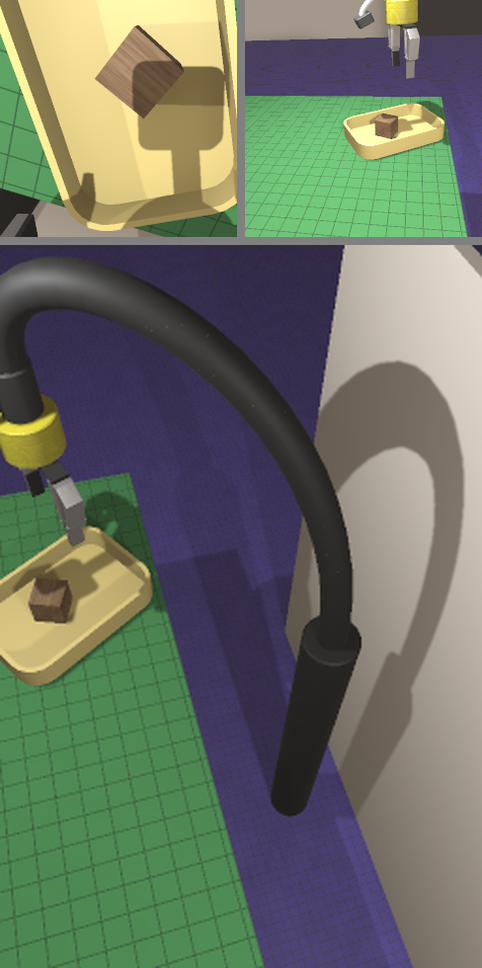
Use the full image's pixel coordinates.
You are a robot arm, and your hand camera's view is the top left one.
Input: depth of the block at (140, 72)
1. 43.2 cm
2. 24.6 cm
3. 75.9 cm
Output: 2
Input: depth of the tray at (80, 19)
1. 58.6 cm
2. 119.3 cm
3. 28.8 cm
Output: 3
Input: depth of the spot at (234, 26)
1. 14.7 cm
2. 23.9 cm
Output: 2
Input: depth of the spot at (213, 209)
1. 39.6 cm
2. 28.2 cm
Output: 2
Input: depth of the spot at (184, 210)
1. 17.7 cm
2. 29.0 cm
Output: 2
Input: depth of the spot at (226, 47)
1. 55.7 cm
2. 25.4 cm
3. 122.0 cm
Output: 2
